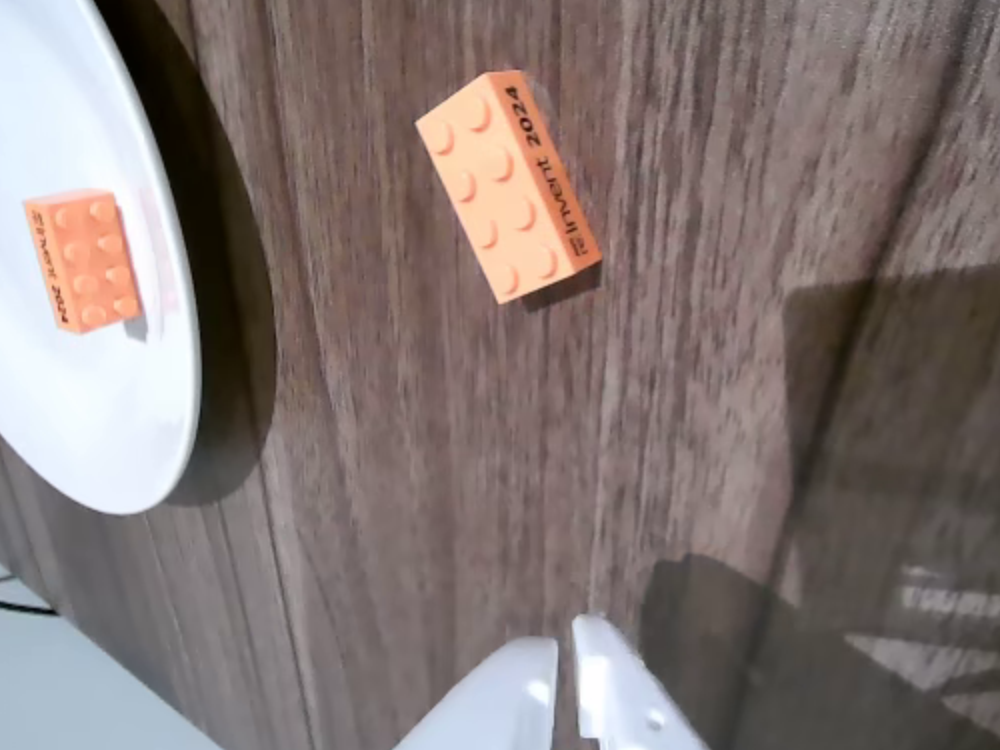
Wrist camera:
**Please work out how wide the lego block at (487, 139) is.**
20mm.

